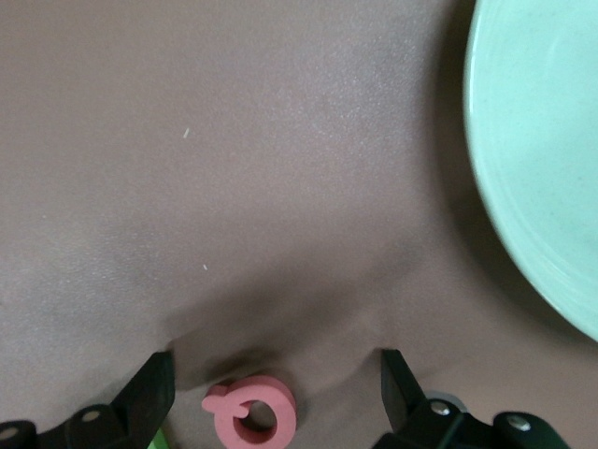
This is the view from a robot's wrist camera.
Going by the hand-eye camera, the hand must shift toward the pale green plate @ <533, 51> up.
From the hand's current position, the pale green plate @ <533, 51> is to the right.
